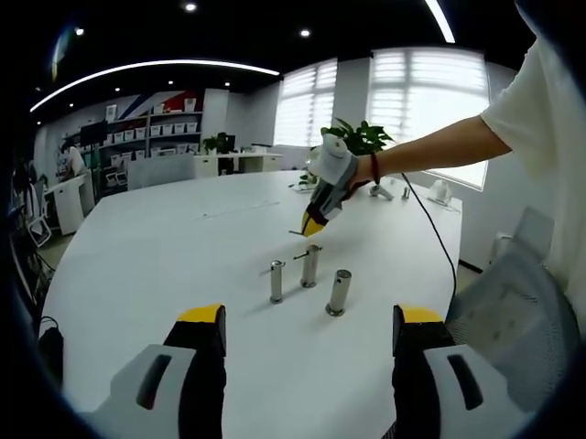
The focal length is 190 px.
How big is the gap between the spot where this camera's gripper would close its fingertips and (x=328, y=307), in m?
0.144

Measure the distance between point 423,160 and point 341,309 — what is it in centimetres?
26.7

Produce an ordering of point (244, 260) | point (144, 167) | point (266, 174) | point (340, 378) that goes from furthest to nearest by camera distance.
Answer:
point (266, 174), point (144, 167), point (244, 260), point (340, 378)

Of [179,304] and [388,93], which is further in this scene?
[388,93]

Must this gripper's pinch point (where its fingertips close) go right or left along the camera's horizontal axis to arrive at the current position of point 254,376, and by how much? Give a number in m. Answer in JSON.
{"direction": "left", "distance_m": 0.056}

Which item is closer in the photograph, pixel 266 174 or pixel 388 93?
pixel 266 174

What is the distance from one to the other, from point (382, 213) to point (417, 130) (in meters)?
2.064

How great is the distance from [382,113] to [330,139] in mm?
2651

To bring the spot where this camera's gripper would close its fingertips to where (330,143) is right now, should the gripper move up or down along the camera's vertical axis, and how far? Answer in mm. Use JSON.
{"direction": "up", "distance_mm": 177}

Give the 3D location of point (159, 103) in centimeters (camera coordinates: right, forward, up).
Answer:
(-369.7, 311.7, 301.8)

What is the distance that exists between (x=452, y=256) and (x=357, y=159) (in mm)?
379

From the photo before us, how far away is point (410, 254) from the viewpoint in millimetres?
410

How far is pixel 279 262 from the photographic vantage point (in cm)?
23.5

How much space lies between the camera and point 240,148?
3.749 meters

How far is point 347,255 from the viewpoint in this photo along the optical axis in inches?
15.31

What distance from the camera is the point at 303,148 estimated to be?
3.572 meters

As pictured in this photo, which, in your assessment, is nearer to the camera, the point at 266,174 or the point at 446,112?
the point at 266,174

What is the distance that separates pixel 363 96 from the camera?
238.2 centimetres

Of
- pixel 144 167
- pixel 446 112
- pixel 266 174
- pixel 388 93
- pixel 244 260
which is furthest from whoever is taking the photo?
pixel 388 93

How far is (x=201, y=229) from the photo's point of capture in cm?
42.5

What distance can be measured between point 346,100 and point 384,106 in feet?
2.207

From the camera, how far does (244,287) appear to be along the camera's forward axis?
0.890 feet

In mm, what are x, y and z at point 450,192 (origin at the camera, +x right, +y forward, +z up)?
(1070, 1148, 231)

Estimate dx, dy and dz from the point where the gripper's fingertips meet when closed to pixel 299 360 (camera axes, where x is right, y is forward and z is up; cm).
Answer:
(-1.1, 5.6, -9.0)

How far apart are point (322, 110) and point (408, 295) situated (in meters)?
3.559

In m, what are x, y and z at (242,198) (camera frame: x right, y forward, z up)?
(-0.230, 0.667, 0.088)

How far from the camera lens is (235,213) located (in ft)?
1.762
